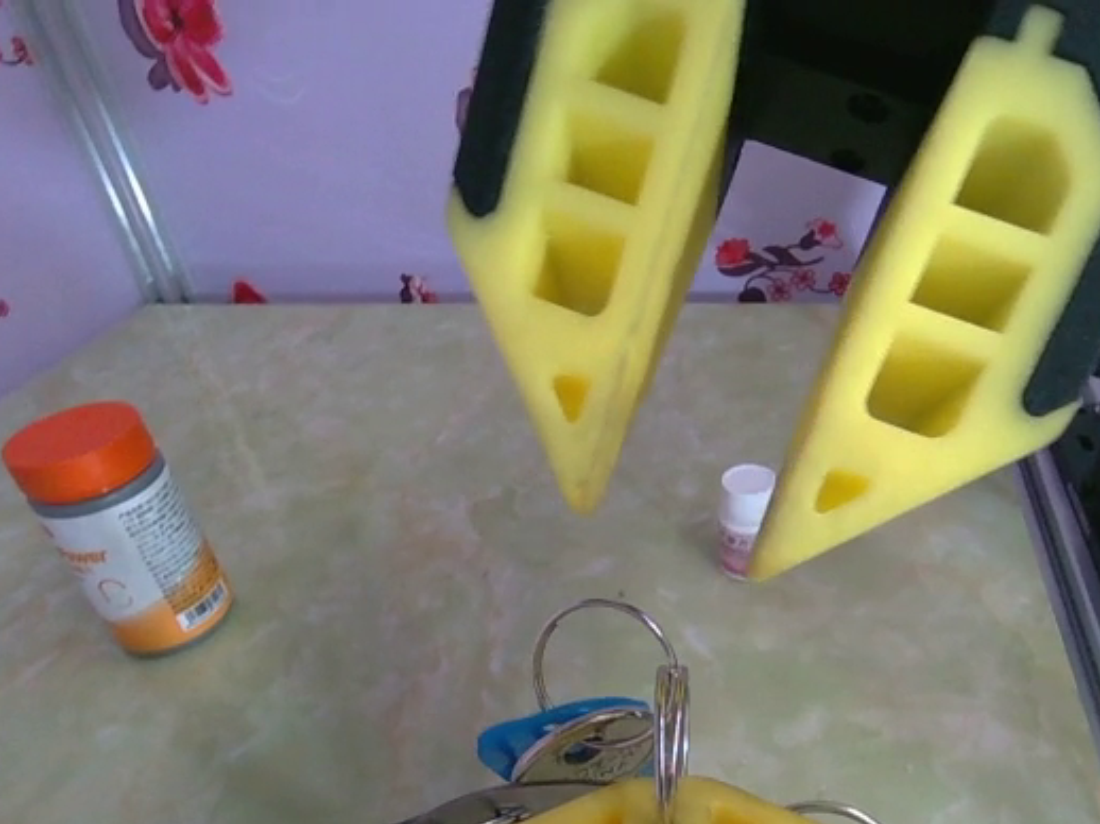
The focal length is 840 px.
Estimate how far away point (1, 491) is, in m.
0.51
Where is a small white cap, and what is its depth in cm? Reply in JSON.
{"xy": [742, 517], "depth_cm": 38.2}
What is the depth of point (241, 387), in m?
0.60
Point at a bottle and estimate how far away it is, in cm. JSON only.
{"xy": [115, 529], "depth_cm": 34.5}
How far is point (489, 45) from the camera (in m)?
0.09
